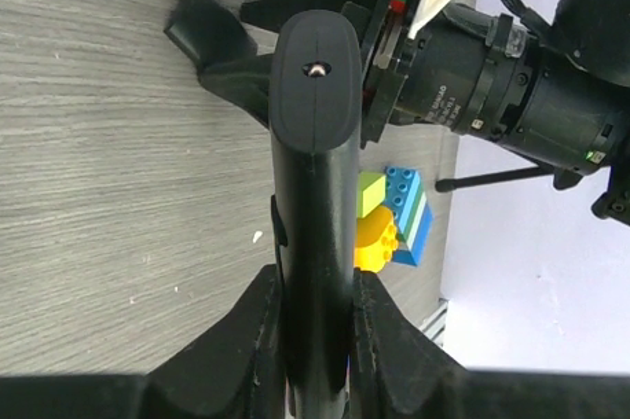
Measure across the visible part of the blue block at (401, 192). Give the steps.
Physical size ≈ 6.6 cm
Edge pixels: (400, 232), (403, 168)
Size in pixels = √((403 - 400)² + (232 - 168)²) = 64 px
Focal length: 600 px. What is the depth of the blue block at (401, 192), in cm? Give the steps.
Depth = focal length · physical size / size in pixels = 600 · 6.6 / 64 = 61.9 cm
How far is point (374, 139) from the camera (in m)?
0.298
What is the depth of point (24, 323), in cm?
25.1
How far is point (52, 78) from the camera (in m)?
0.246
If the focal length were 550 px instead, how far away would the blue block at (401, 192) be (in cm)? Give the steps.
Depth = focal length · physical size / size in pixels = 550 · 6.6 / 64 = 56.7 cm
